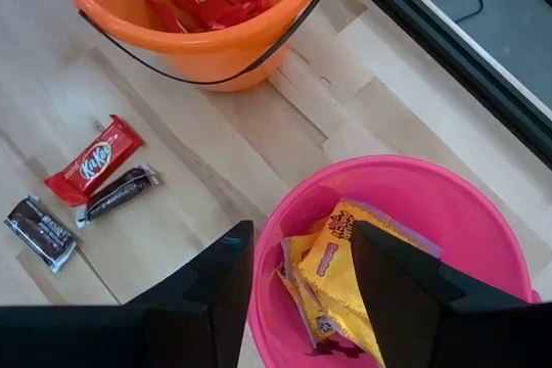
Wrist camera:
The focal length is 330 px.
### Which way, left or right, should the red KitKat bar near 73,183 be dragged across the image to reach the pink bucket near 425,197?
right

### What horizontal direction, left or right, takes the pink bucket near 425,197 to the orange bucket near 225,59 in this picture?
left

### Does the dark brown candy bar near 39,229 span more than 1cm in width?
yes

